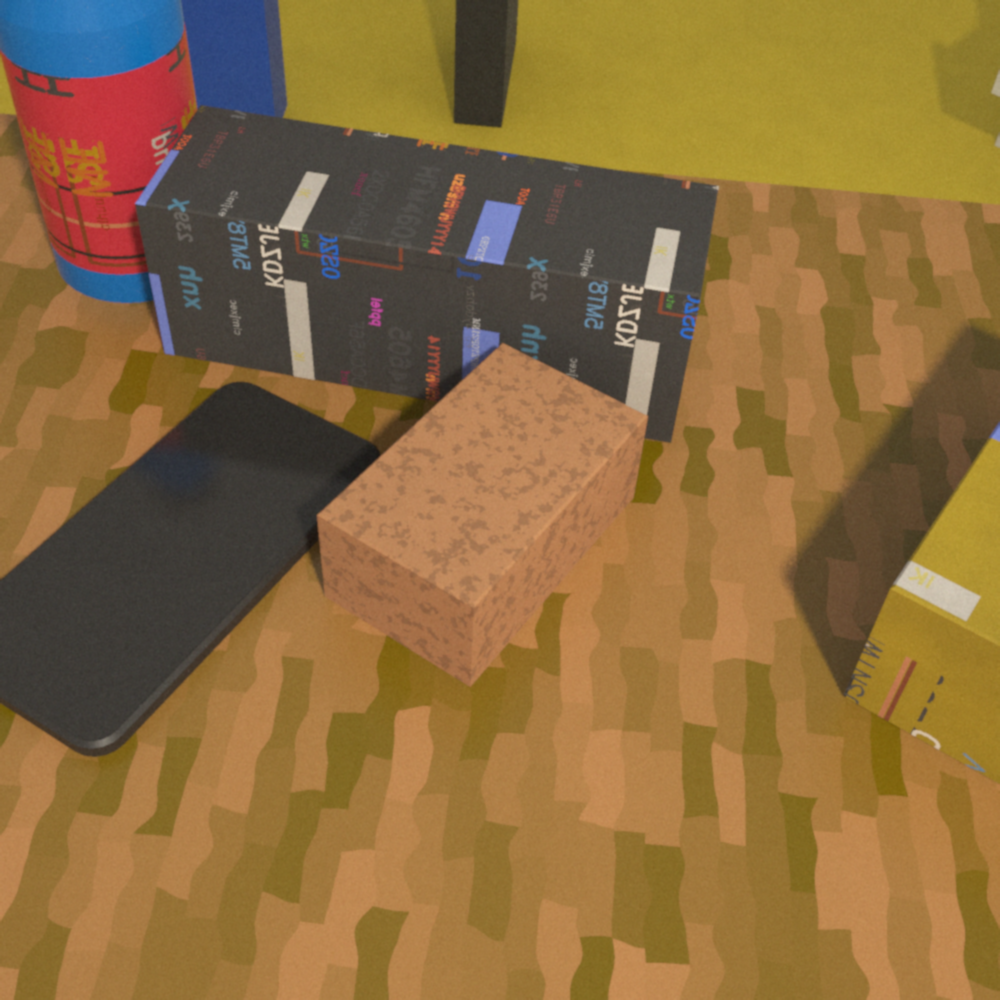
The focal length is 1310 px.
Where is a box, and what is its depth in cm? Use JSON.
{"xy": [421, 260], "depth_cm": 45.8}
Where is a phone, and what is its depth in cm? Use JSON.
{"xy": [167, 564], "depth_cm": 44.1}
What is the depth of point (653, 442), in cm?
50.0
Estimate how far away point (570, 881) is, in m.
0.38
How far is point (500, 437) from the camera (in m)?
0.44
